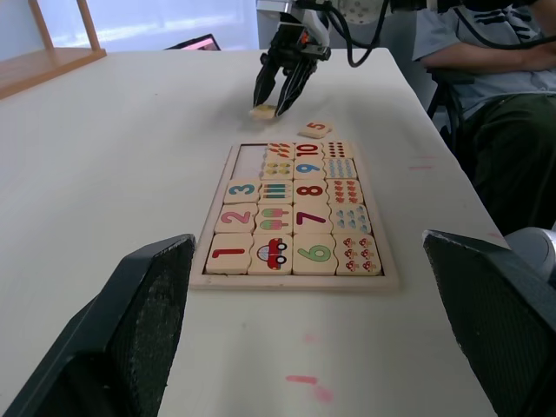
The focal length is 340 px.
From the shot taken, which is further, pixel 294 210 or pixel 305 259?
pixel 294 210

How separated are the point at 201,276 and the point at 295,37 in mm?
304

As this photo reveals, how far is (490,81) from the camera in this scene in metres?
1.049

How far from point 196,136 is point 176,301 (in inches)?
12.70

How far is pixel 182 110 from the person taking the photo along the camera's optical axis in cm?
45.2

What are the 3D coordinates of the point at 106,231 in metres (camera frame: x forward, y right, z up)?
(0.255, -0.128, -0.017)

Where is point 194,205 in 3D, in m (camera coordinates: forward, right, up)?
(0.280, -0.068, 0.003)

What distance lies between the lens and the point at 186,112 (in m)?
0.446

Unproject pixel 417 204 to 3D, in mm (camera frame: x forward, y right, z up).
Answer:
(272, 113, 3)

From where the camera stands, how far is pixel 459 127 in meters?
1.089

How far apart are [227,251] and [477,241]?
0.536 feet

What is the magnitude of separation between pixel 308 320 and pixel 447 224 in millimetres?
136

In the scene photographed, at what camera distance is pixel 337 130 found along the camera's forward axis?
0.386 m

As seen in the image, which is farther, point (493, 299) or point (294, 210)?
point (294, 210)

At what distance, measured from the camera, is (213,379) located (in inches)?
6.45

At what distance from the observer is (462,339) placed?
0.272ft

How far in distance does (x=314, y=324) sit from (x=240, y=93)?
1.298 ft

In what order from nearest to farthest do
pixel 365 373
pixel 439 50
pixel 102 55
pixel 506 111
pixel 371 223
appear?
pixel 365 373
pixel 371 223
pixel 102 55
pixel 506 111
pixel 439 50

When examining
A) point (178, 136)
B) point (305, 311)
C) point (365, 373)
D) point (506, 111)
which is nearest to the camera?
point (365, 373)

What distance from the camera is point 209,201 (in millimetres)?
282

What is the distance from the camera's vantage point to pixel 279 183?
0.953 ft

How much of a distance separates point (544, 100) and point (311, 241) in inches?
37.22

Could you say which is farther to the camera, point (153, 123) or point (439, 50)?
point (439, 50)
